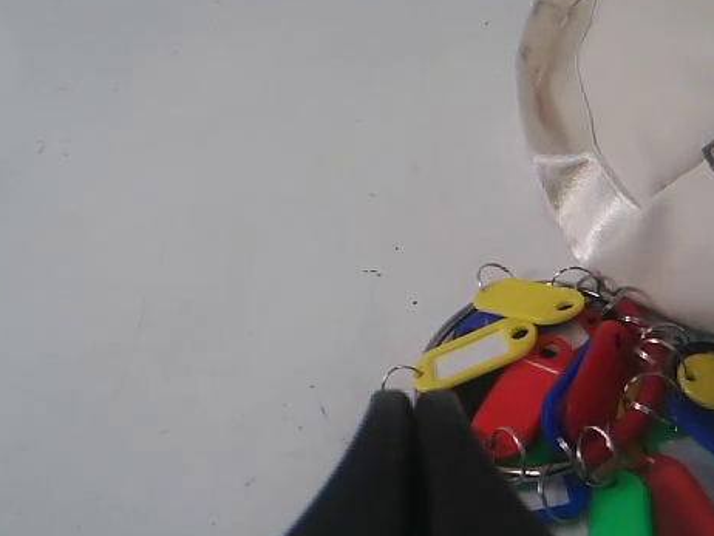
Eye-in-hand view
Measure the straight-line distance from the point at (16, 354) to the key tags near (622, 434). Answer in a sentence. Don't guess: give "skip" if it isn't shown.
Between the point at (16, 354) and the key tags near (622, 434), the distance is 25.7 cm.
